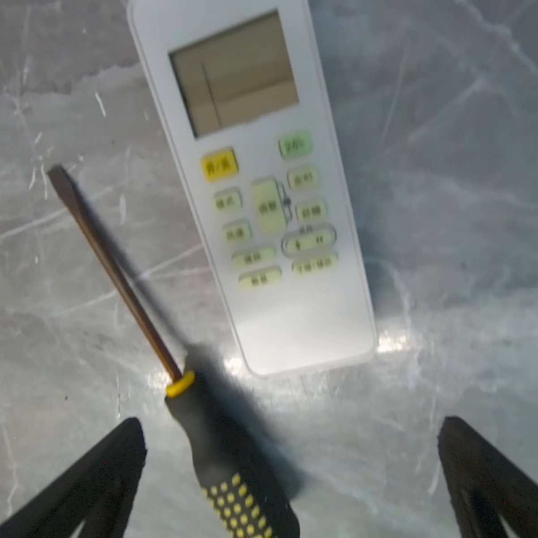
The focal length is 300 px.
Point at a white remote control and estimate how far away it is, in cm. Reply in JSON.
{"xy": [227, 54], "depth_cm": 9.6}
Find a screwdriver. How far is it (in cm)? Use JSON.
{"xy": [242, 490], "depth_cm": 13.1}
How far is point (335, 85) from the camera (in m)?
0.109
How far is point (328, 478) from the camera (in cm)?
15.6
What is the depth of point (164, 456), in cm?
16.1
